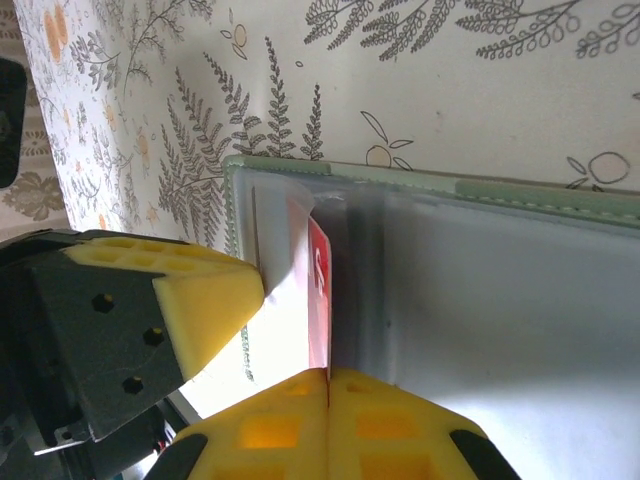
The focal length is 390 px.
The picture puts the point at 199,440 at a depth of 61 mm.
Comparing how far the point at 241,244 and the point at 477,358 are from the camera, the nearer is the point at 477,358.
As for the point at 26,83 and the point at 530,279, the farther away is the point at 26,83.
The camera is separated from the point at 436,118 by 90 mm.
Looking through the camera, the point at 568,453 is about 85 mm away.
